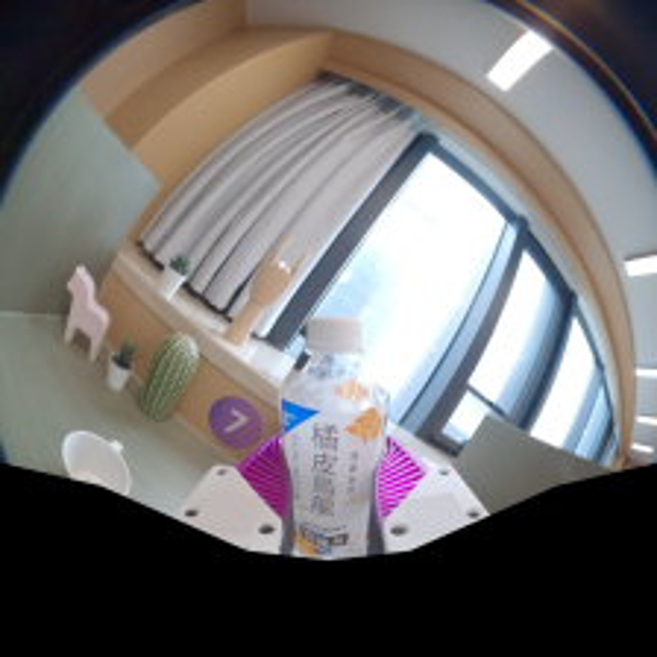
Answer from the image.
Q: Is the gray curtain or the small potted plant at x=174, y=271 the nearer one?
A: small potted plant
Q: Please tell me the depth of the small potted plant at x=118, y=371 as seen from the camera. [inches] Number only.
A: 14.1
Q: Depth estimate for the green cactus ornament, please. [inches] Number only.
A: 15.3
